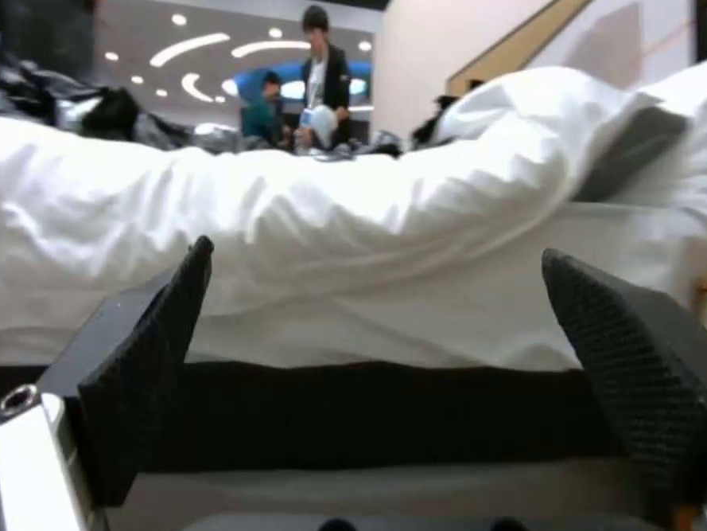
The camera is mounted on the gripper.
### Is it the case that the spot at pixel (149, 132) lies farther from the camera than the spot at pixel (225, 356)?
Yes

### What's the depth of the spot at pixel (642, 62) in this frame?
88.3 centimetres

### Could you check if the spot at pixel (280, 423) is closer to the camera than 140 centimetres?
Yes

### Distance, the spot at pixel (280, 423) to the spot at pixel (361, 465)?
14.0 centimetres

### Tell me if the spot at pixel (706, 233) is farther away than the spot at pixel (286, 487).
Yes

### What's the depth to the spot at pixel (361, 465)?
60.8 centimetres

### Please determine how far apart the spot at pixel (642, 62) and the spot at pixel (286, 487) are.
102.4 centimetres

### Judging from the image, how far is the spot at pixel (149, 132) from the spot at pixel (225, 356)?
30.6 centimetres

